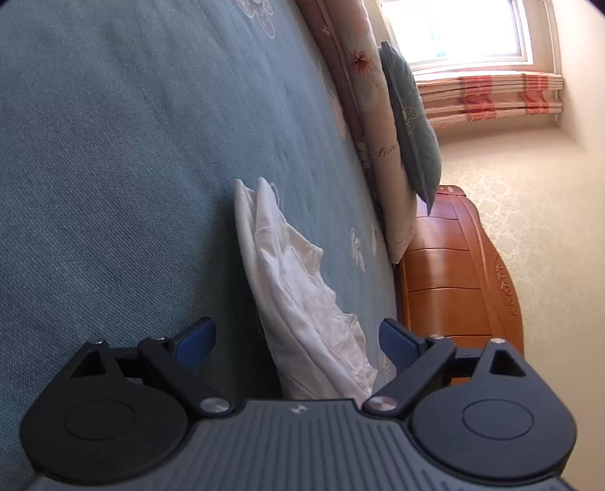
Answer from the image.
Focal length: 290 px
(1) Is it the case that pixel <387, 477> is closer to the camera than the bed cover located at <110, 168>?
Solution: Yes.
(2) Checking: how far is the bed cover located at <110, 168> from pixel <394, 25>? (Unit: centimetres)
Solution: It comes to 261.3 centimetres.
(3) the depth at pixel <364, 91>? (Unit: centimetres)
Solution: Looks like 77.9 centimetres.
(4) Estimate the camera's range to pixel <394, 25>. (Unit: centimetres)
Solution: The camera is 176.2 centimetres from pixel <394, 25>.
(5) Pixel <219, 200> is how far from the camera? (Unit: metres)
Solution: 0.179 metres or so.
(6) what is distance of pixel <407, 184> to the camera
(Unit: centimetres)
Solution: The camera is 108.9 centimetres from pixel <407, 184>.
